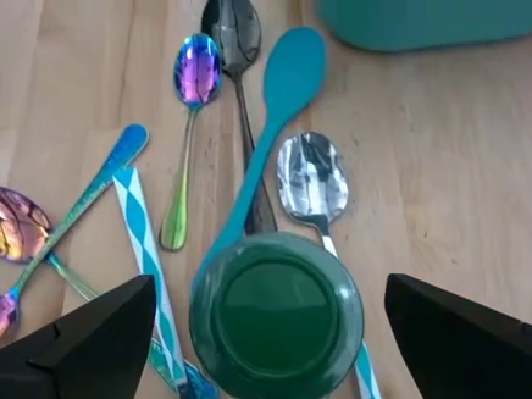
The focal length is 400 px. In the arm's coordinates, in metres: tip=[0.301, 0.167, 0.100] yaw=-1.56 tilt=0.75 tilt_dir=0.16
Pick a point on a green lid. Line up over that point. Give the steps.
Green lid: pixel (275, 320)
Spot straight below the gripper: (269, 288)
Offset right in the picture ≈ 0.002 m
Offset up in the picture ≈ -0.010 m
Picture right, in the arm's axes = (cos(yaw), sin(yaw)) = (cos(-1.56), sin(-1.56)) = (0.011, -1.000)
Picture up, in the arm's axes = (-sin(yaw), cos(yaw)) = (1.000, 0.011)
Move = offset right × picture right + offset up × picture up = 0.002 × (0.011, -1.000) + (-0.010) × (1.000, 0.011) = (-0.010, -0.002) m
Target = tip + move = (0.301, 0.167) + (-0.010, -0.002) = (0.291, 0.165) m
Length of the move = √((-0.010)² + (-0.002)²) = 0.010 m
Lined up already (within 0.02 m)? 0.010 < 0.02, so yes
